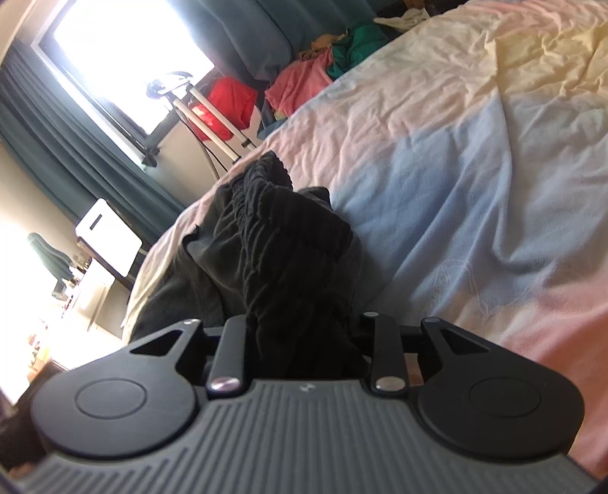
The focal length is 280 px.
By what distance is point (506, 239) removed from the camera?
0.165m

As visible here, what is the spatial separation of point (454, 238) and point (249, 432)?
8.04 inches

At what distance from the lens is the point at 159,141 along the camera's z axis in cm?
161.2

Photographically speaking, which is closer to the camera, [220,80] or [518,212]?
[518,212]

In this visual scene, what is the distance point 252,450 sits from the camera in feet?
0.129

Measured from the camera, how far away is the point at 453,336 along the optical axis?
0.079 metres

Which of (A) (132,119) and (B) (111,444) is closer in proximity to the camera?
(B) (111,444)

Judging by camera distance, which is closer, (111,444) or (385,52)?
(111,444)

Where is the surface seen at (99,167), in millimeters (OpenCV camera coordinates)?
(-1385, -469, 1452)

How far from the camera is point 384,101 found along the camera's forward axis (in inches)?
16.67

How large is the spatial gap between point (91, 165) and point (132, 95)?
53.6 cm

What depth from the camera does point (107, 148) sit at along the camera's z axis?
55.77 inches

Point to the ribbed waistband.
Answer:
(262, 198)

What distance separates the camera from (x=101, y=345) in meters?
1.019

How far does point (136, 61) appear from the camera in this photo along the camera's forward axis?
1294 millimetres

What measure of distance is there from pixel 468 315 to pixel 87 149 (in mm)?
2081

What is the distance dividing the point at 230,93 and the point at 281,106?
0.257 metres

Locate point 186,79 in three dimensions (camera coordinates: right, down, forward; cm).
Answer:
(-58.4, -75.5, 109.7)
